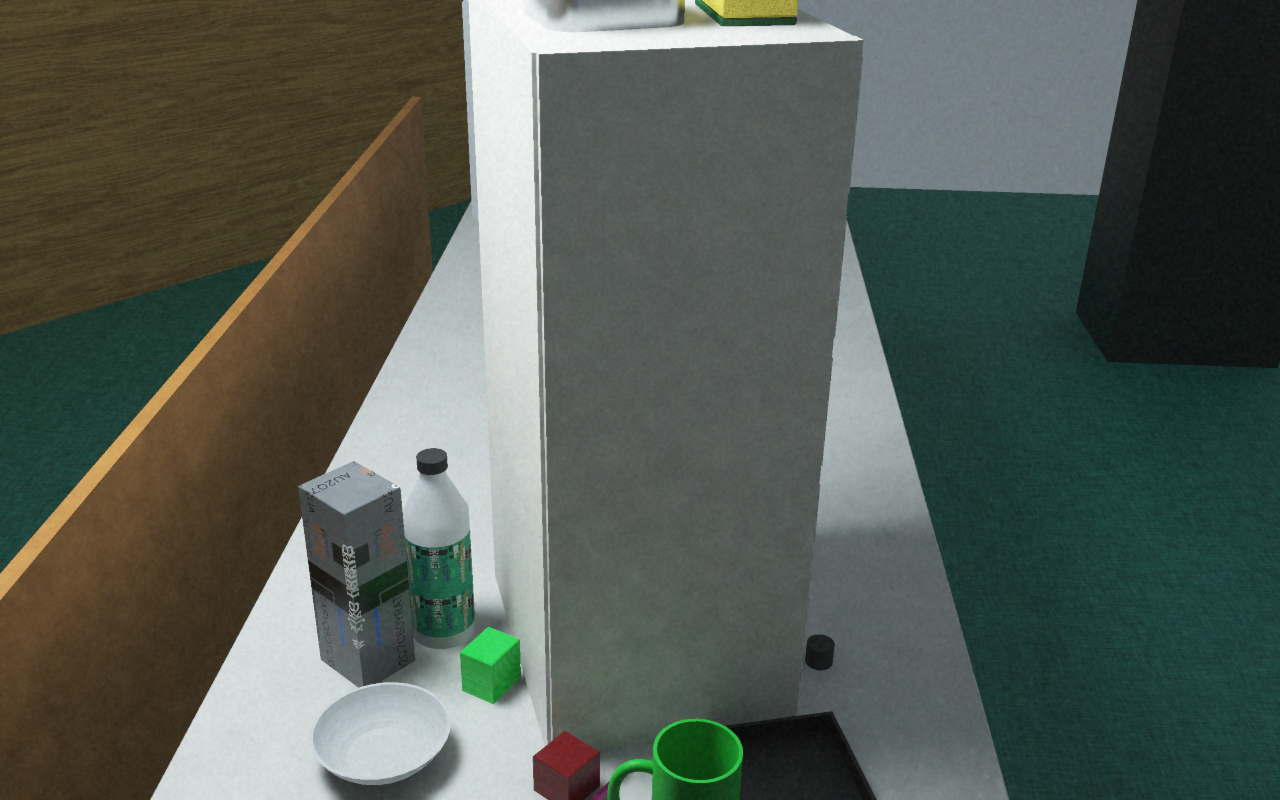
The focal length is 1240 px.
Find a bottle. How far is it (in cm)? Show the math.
Location: (438, 556)
Endpoints: (406, 551), (470, 545)
Size in the image = sqrt((470 - 406)**2 + (551 - 545)**2) = 64 px
Physical size ~ 6.4 cm
Distance = focal length * physical size / size in the image = 1240 * 6.4 / 64 = 124.0 cm
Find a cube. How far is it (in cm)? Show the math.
Location: (566, 769)
Endpoints: (533, 765), (599, 765)
Size in the image = 599 - 533 = 66 px
Physical size ~ 5.8 cm
Distance = focal length * physical size / size in the image = 1240 * 5.8 / 66 = 109.0 cm
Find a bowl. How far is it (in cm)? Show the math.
Location: (380, 733)
Endpoints: (312, 750), (449, 716)
Size in the image = sqrt((449 - 312)**2 + (750 - 716)**2) = 141 px
Physical size ~ 12.5 cm
Distance = focal length * physical size / size in the image = 1240 * 12.5 / 141 = 109.9 cm
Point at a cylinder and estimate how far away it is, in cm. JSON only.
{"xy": [819, 652], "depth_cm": 125.1}
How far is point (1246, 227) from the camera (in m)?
3.811
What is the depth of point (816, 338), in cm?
101.0
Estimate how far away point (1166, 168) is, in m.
3.739
